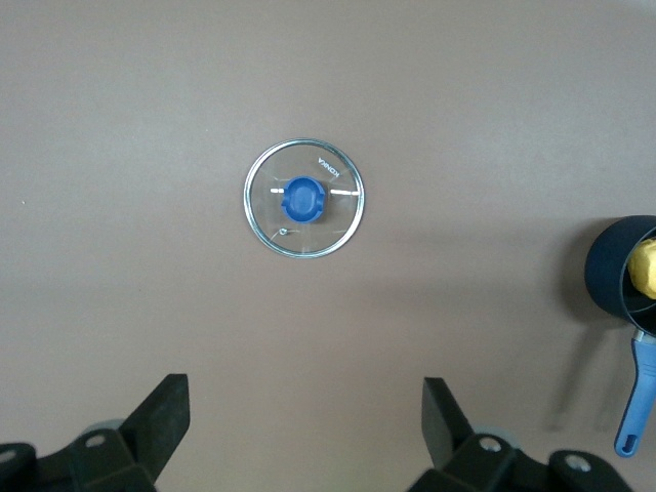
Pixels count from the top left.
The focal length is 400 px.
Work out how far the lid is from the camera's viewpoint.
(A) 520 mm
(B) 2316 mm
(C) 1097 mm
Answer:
(A)
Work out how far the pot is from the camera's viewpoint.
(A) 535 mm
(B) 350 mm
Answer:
(A)
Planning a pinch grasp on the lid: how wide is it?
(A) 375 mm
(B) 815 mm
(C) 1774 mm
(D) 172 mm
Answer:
(D)
